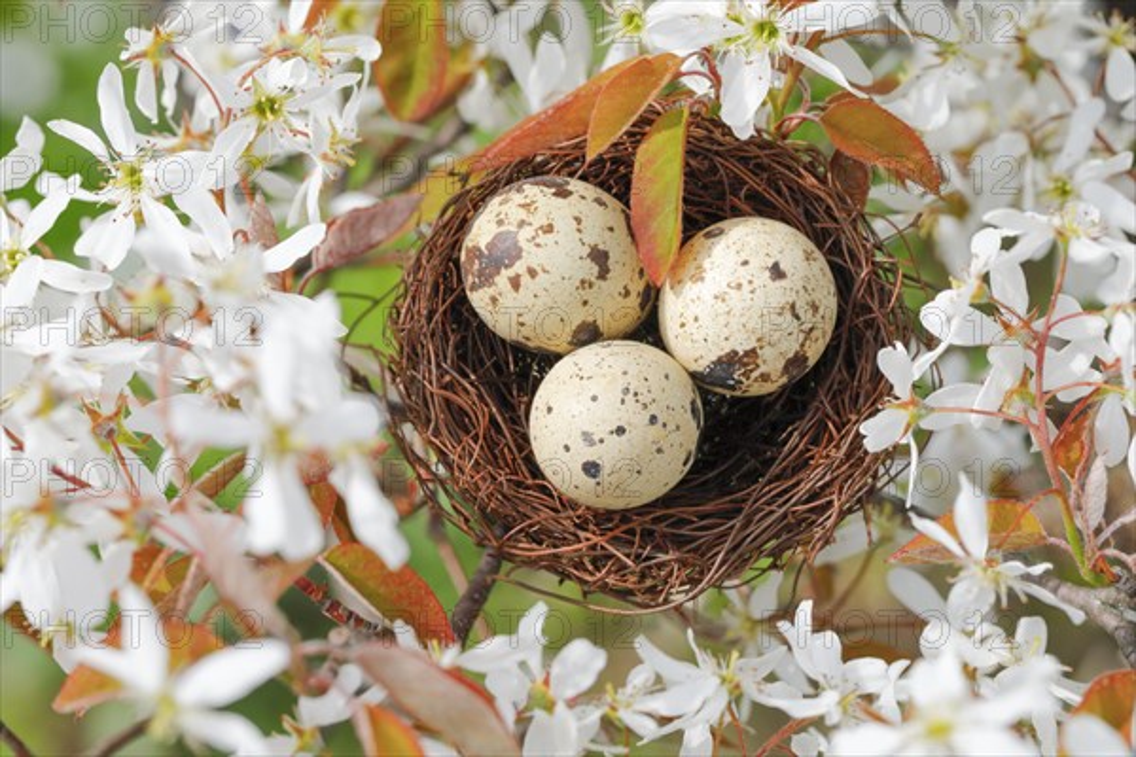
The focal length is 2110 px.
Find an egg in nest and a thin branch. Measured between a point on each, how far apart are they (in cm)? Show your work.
Egg in nest: pixel (555, 265), depth ≈ 33.6 cm
Thin branch: pixel (476, 595), depth ≈ 34.0 cm
Offset in the image plane ≈ 5.4 cm
Depth offset = 34.0 − 33.6 = 0.4 cm
Straight-line distance = √(offset in the image plane² + depth offset²) = √(5.4² + 0.4²) = 5.4 cm
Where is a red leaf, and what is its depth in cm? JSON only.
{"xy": [551, 123], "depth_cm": 32.6}
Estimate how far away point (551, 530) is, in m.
0.34
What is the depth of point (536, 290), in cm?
33.7
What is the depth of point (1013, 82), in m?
0.40
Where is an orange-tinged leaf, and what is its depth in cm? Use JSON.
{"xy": [659, 192], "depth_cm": 32.5}
